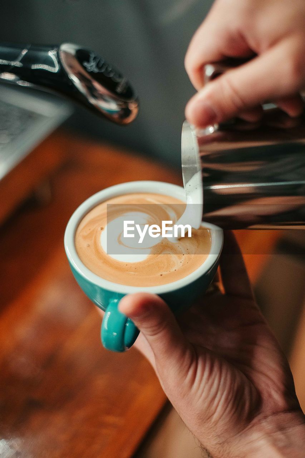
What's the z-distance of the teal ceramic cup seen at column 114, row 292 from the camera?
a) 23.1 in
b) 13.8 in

b

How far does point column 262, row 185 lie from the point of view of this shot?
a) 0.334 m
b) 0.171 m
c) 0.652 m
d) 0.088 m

a

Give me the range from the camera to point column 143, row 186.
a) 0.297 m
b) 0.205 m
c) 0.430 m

c

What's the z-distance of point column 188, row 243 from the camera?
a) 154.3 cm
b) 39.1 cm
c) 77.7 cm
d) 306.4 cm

b

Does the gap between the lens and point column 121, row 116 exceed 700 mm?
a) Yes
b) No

b

